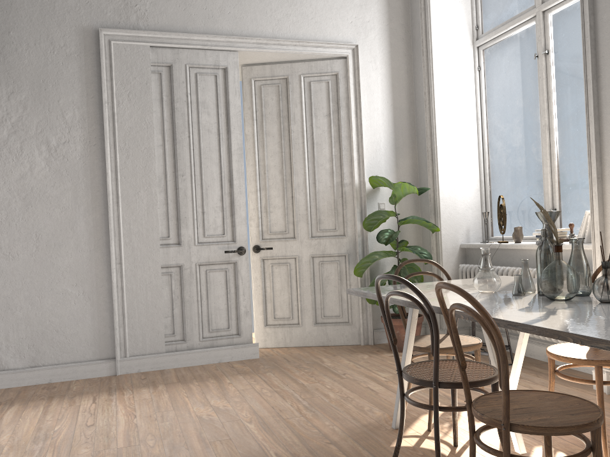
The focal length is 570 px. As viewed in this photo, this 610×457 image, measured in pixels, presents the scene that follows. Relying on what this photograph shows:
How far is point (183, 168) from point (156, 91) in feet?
2.32

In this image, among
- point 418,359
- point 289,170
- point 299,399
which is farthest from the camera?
point 289,170

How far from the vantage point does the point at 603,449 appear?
104 inches

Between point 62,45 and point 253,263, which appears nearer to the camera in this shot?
point 62,45

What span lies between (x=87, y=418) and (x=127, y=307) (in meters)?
1.34

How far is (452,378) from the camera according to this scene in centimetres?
250

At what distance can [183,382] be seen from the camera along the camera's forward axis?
4.41 m

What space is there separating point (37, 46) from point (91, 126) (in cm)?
75

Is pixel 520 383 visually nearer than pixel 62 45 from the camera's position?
Yes

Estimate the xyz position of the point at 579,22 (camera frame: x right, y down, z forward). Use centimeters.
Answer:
(210, -158, 438)

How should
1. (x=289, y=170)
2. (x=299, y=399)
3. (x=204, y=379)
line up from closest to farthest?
(x=299, y=399) < (x=204, y=379) < (x=289, y=170)

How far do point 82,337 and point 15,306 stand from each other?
0.58 m

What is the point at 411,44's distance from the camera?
5765 millimetres

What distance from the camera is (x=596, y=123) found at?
3610 millimetres

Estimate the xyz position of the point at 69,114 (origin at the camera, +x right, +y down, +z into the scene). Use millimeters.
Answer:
(-1963, -949, 4711)

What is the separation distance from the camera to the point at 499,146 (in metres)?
5.33

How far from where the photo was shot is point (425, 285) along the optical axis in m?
3.27

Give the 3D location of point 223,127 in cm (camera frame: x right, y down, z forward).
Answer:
(-74, -92, 517)

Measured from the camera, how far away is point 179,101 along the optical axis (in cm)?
503

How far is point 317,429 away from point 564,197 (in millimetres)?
2823

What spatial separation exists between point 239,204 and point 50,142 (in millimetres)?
1660

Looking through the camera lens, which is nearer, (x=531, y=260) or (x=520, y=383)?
(x=520, y=383)

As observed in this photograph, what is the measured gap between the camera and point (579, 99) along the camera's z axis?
442cm
